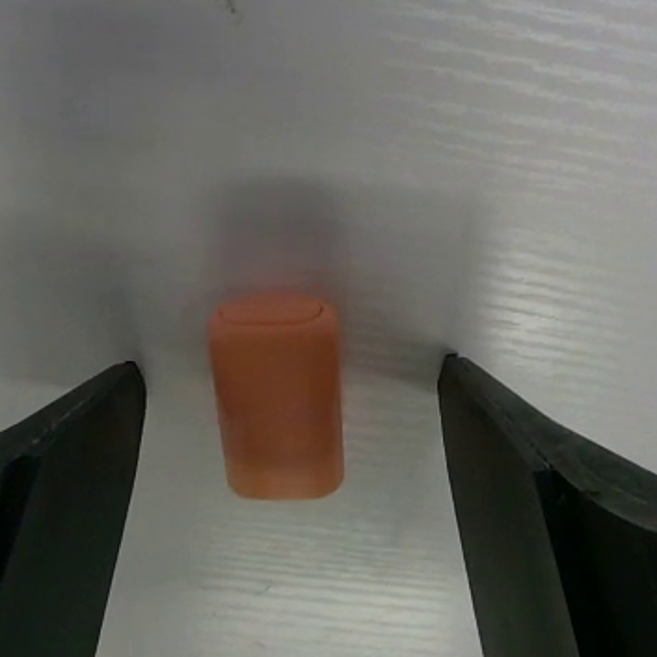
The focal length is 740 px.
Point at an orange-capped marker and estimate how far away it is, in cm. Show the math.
Location: (272, 341)
Edges: (273, 294), (279, 497)
Size in pixels = sqrt((279 - 273)^2 + (497 - 294)^2) = 203 px
Physical size: about 4.2 cm
Depth = focal length * physical size / size in pixels = 740 * 4.2 / 203 = 15.3 cm
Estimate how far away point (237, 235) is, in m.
0.144
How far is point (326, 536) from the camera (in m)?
0.179
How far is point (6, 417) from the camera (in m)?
0.162
